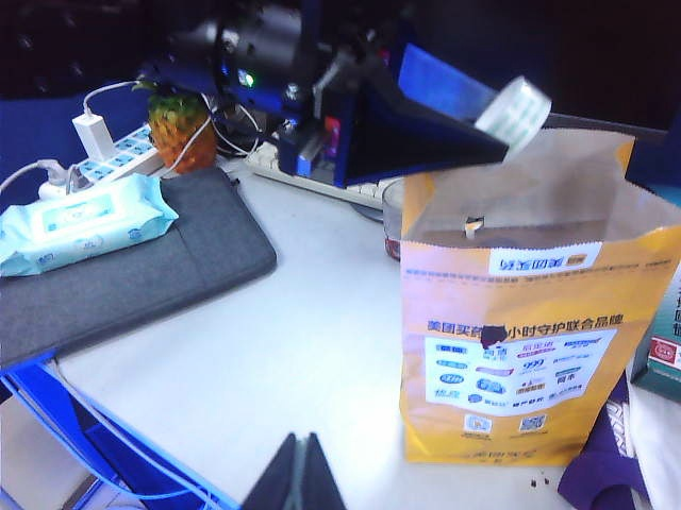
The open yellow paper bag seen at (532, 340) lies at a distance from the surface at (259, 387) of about 31 cm.
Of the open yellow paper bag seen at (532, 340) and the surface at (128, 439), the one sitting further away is the surface at (128, 439).
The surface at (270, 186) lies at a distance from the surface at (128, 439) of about 44 cm.
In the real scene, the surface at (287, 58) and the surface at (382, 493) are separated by 36 cm, point to point.
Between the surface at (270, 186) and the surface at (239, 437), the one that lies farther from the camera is the surface at (270, 186).
